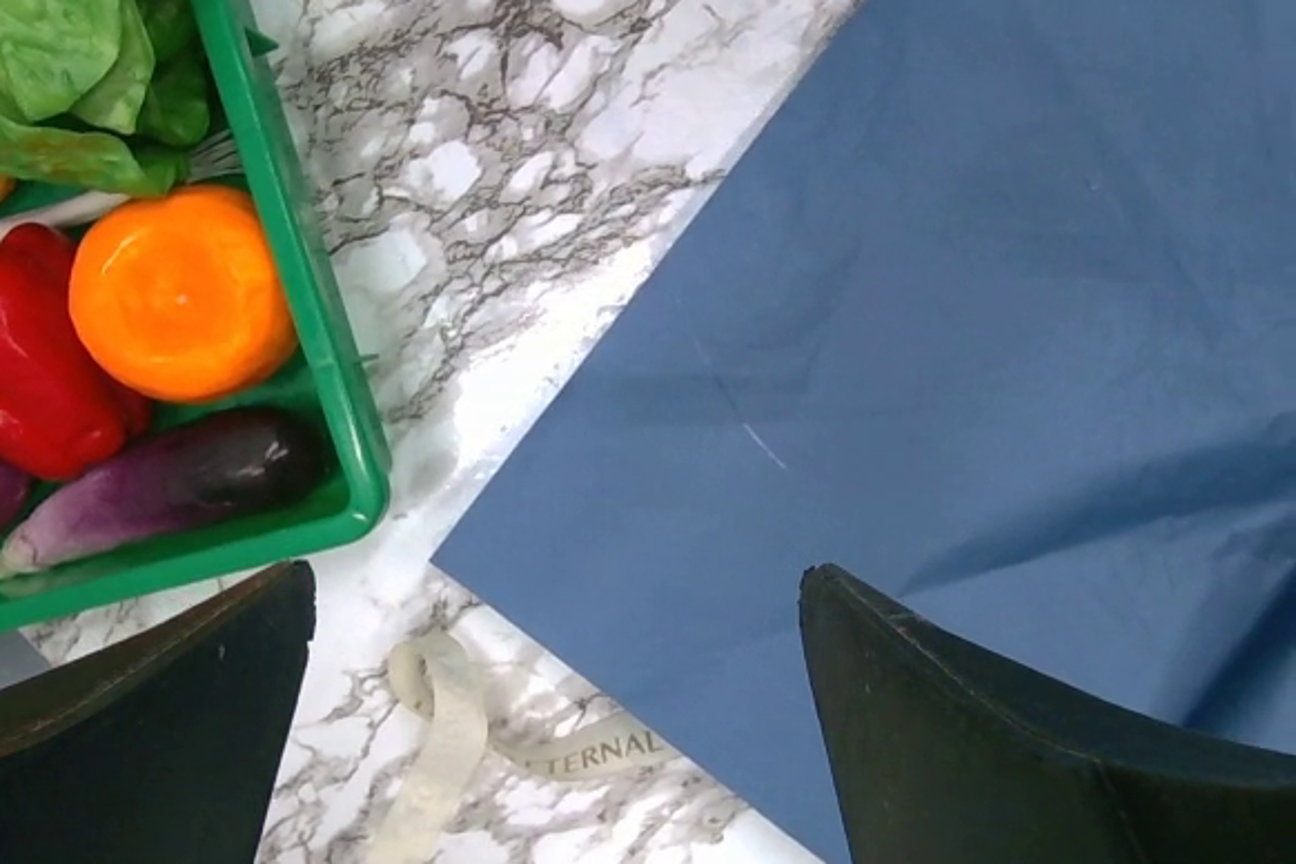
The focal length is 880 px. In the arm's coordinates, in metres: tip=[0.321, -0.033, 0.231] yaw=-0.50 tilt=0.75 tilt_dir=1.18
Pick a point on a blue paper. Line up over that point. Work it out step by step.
Blue paper: pixel (963, 352)
Where the gripper would land: (630, 454)
Error right in the image ≈ 0.130 m
Error up in the image ≈ 0.041 m
Image right, in the arm's axes = (cos(yaw), sin(yaw)) = (cos(-0.50), sin(-0.50)) = (0.878, -0.479)
Image up, in the arm's axes = (-sin(yaw), cos(yaw)) = (0.479, 0.878)
Move = error right * image right + error up * image up = 0.130 * (0.878, -0.479) + 0.041 * (0.479, 0.878) = (0.134, -0.026) m
New position = tip + move = (0.321, -0.033) + (0.134, -0.026) = (0.455, -0.059) m
Distance to move = sqrt(0.134^2 + (-0.026)^2) = 0.136 m
Lined up before the move (within 0.02 m)? 0.136 >= 0.02, so no
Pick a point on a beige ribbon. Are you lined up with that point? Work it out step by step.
Beige ribbon: pixel (433, 673)
Where the gripper would land: (630, 454)
Error right in the image ≈ -0.077 m
Error up in the image ≈ -0.085 m
Image right, in the arm's axes = (cos(yaw), sin(yaw)) = (cos(-0.50), sin(-0.50)) = (0.878, -0.479)
Image up, in the arm's axes = (-sin(yaw), cos(yaw)) = (0.479, 0.878)
Move = error right * image right + error up * image up = -0.077 * (0.878, -0.479) + (-0.085) * (0.479, 0.878) = (-0.108, -0.038) m
New position = tip + move = (0.321, -0.033) + (-0.108, -0.038) = (0.213, -0.071) m
Distance to move = sqrt((-0.108)^2 + (-0.038)^2) = 0.114 m
Lined up (within 0.02 m)? 0.114 >= 0.02, so no
